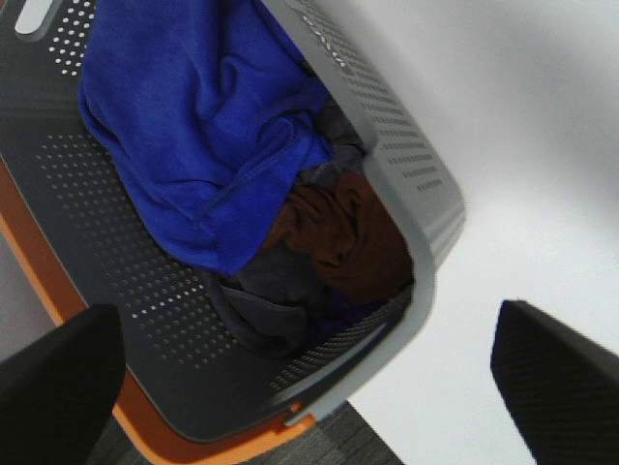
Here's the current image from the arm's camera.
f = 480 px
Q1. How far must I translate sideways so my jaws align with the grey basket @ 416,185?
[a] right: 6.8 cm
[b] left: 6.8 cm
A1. a

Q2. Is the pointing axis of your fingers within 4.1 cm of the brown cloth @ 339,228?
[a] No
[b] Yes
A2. a

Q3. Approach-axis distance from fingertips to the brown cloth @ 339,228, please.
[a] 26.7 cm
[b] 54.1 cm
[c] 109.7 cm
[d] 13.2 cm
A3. a

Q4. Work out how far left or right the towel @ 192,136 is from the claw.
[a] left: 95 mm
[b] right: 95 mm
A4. a

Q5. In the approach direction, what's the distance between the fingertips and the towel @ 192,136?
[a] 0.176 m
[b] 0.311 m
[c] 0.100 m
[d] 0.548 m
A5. b

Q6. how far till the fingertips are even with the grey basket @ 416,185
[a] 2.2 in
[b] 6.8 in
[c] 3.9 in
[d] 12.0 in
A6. b

